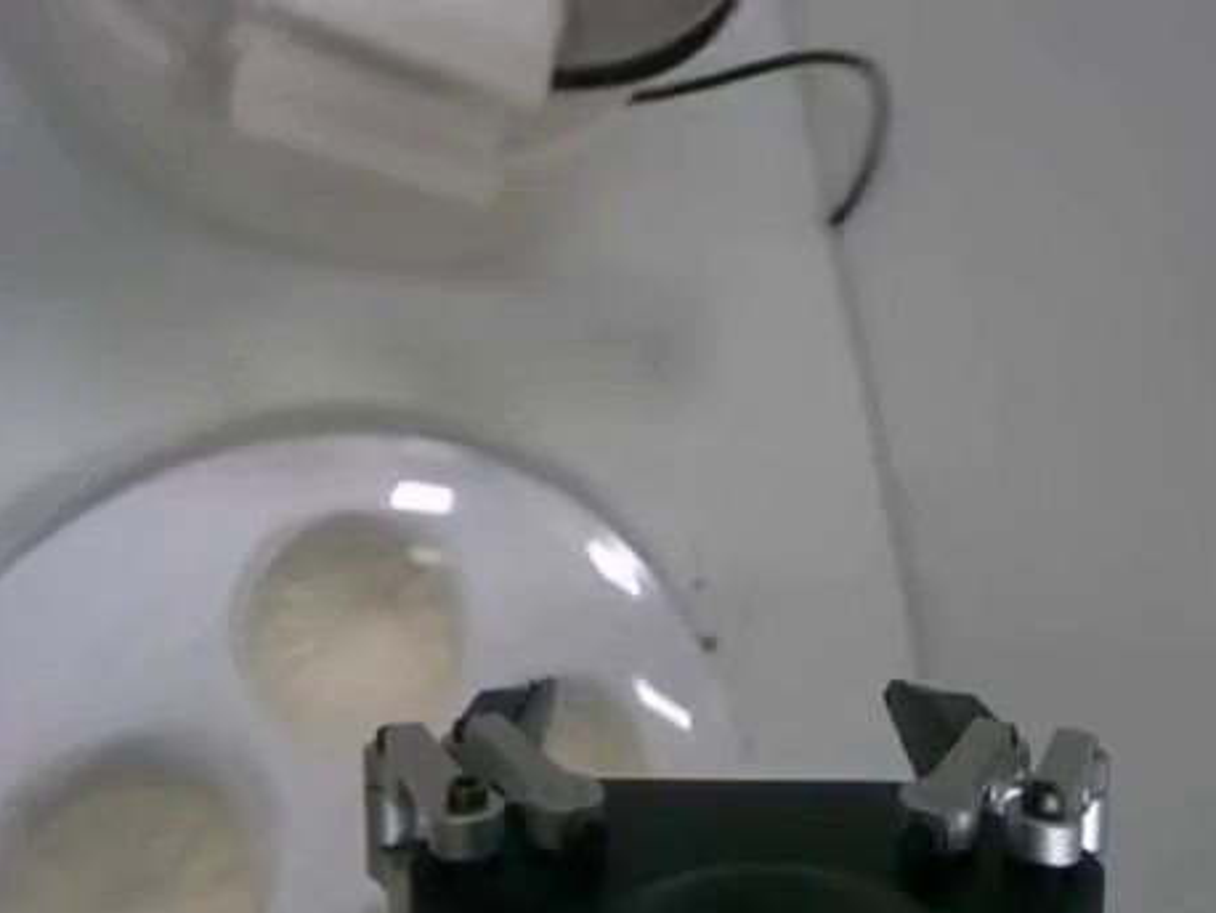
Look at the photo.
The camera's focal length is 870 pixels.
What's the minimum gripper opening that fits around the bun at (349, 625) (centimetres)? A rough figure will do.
Around 8 cm.

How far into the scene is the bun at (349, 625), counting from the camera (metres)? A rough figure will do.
Around 0.34 m.

